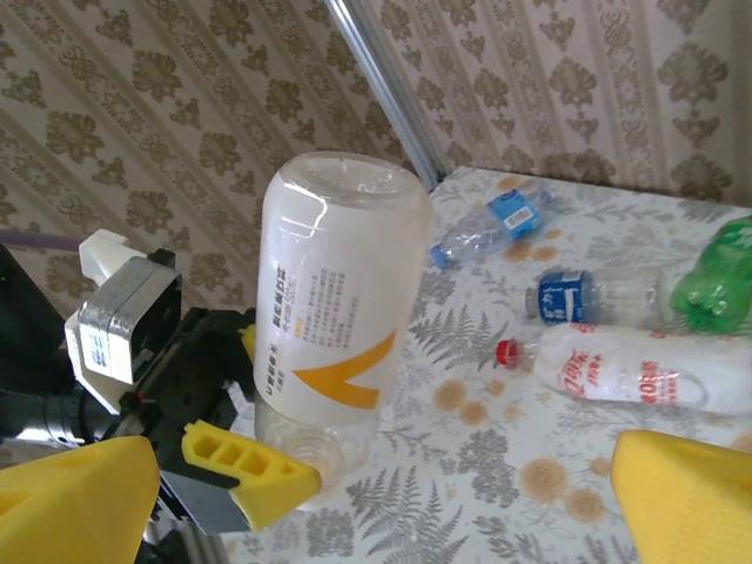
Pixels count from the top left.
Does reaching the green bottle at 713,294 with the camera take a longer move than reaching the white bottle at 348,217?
Yes.
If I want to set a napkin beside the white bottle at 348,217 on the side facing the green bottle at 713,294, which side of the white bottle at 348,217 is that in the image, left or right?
Right.
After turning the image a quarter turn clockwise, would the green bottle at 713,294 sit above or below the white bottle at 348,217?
Below.
